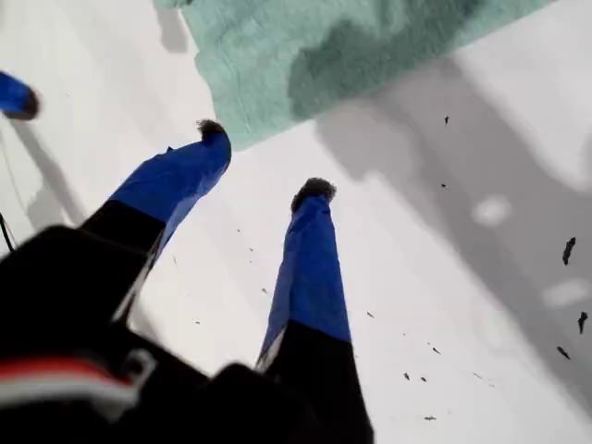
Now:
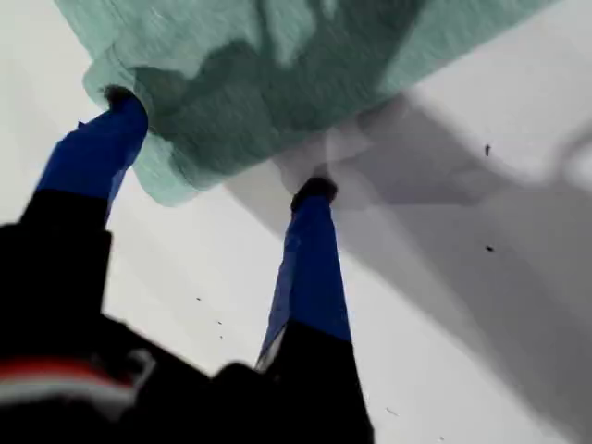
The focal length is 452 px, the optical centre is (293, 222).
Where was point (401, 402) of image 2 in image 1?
[403, 319]
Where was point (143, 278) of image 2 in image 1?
[208, 213]
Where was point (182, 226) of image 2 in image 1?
[255, 167]
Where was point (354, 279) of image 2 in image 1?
[384, 213]
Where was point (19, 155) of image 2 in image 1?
[129, 103]
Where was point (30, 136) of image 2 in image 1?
[145, 88]
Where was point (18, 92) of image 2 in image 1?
[145, 52]
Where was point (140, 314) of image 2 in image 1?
[195, 246]
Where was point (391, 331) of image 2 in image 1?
[405, 256]
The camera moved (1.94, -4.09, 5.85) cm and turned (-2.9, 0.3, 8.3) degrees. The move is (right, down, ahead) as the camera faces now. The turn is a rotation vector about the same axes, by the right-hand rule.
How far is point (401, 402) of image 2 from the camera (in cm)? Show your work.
In image 1: (403, 319)
Lens distortion: small
Corrected for the turn = (403, 319) rotated by (2.9, -0.3, -8.3) degrees = (411, 279)
Parallax in y = 279 − 402 = -123 px
Pixels from centre = 279 − 222 = 57 px
Depth = (focal length × move down − pixels from centre × move ahead) ÷ parallax = (452 × (-4.09) − 57 × 5.85) ÷ (-123) = (-1848.68 − 333.45) ÷ (-123) = -2182.13 ÷ (-123) = 17.7 cm
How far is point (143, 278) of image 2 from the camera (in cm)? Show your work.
In image 1: (208, 213)
Lens distortion: small
Corrected for the turn = (208, 213) rotated by (2.9, -0.3, -8.3) degrees = (203, 203)
Parallax in y = 203 − 278 = -75 px
Pixels from centre = 203 − 222 = -19 px
Depth = (focal length × move down − pixels from centre × move ahead) ÷ parallax = (452 × (-4.09) − (-19) × 5.85) ÷ (-75) = (-1848.68 − (-111.15)) ÷ (-75) = -1737.53 ÷ (-75) = 23.2 cm
